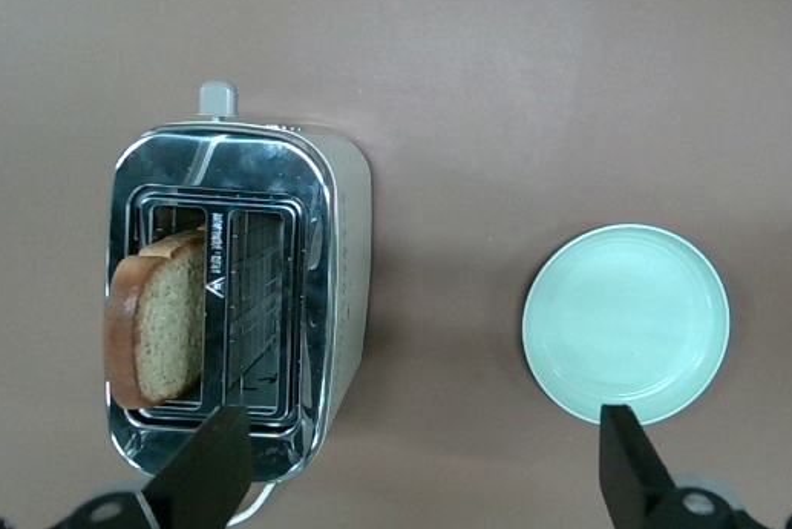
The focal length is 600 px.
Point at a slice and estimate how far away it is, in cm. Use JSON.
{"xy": [155, 307], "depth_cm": 36.9}
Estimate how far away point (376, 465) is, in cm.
59.7
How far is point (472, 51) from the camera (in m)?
0.563
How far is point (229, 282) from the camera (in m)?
0.398
